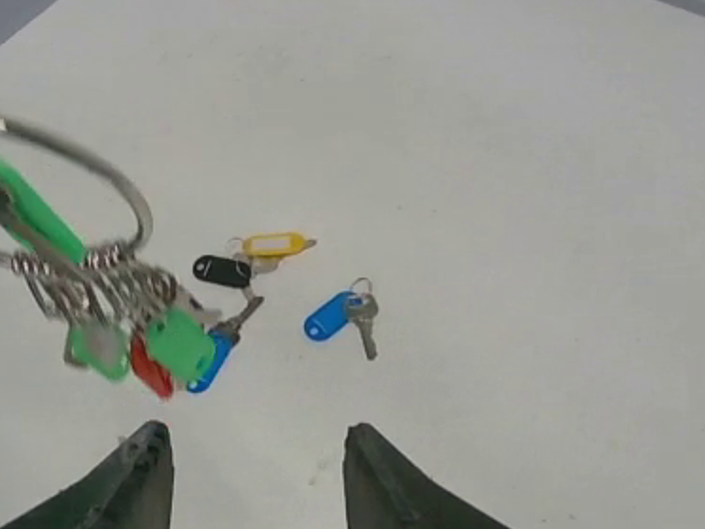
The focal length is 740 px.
The side of the gripper that the loose black key at pixel (220, 269) is on is the left.
The remaining forward travel before the fingers are even with the loose black key at pixel (220, 269) is 13 inches.
